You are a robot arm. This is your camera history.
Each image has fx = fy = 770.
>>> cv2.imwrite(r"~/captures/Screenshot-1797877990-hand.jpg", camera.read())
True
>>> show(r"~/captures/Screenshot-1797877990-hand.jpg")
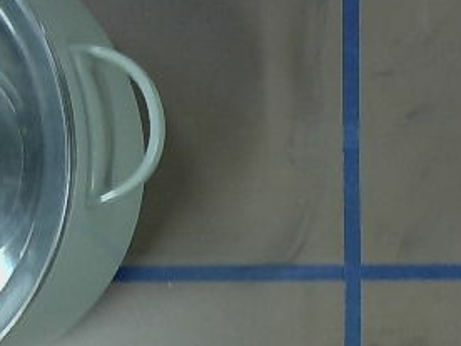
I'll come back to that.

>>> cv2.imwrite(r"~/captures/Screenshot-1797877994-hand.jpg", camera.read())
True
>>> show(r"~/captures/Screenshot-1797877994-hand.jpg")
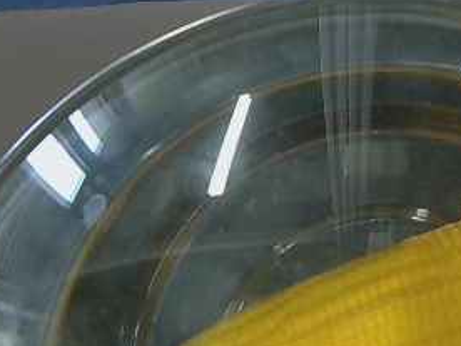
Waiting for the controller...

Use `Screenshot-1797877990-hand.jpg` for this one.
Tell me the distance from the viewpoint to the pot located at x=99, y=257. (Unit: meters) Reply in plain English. The range from the camera to the pot located at x=99, y=257 is 0.402 m.
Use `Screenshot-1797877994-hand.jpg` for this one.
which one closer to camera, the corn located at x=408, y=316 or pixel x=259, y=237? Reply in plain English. Looking at the corn located at x=408, y=316 and pixel x=259, y=237, the camera sits closer to the corn located at x=408, y=316.
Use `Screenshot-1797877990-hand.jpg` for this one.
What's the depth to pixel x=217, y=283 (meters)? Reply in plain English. Seen from the camera, pixel x=217, y=283 lies at a depth of 0.475 m.
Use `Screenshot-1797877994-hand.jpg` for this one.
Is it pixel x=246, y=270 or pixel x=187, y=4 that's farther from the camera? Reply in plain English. Checking pixel x=246, y=270 against pixel x=187, y=4, the farther from the camera turns out to be pixel x=187, y=4.
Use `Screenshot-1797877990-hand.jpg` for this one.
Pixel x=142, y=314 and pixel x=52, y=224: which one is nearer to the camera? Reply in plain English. In the depth comparison of pixel x=142, y=314 and pixel x=52, y=224, the closer one is pixel x=52, y=224.
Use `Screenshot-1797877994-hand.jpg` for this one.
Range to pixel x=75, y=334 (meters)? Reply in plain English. The depth of pixel x=75, y=334 is 0.257 m.
